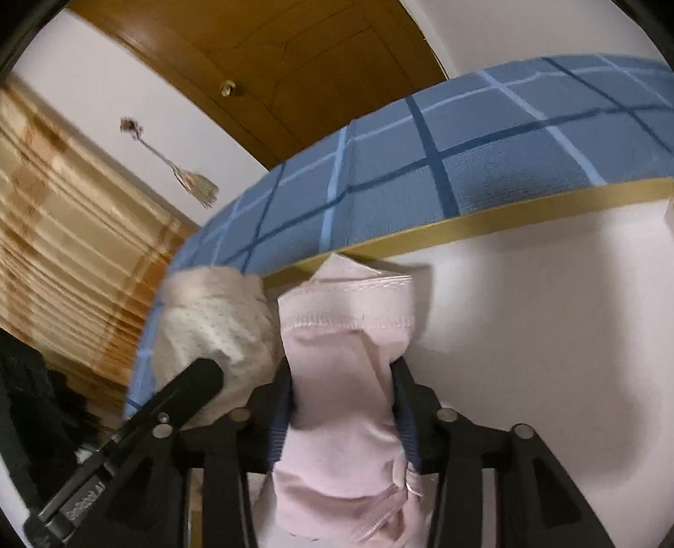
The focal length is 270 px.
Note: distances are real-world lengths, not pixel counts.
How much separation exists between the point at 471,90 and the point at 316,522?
1.234ft

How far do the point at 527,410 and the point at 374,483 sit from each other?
69mm

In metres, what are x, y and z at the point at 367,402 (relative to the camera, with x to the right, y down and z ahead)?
(0.012, 0.050, 0.096)

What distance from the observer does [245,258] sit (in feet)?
0.960

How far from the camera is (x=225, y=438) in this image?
0.062 m

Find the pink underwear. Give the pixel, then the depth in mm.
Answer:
(342, 412), 95 mm

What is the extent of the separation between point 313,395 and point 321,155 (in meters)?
0.301

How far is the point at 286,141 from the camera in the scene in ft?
3.286

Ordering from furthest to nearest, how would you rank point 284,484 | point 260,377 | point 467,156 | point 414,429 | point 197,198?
point 197,198 > point 467,156 > point 260,377 > point 284,484 > point 414,429

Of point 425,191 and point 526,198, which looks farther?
point 425,191

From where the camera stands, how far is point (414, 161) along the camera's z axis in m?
0.204

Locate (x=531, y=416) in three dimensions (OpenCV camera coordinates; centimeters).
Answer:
(7.9, 5.6, 7.5)

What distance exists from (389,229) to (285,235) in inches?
4.67

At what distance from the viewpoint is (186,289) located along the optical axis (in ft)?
0.396

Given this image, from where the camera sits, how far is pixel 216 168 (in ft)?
3.275

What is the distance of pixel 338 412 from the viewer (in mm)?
96

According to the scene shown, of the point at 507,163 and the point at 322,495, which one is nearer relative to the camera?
the point at 322,495

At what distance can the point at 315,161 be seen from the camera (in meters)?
0.323
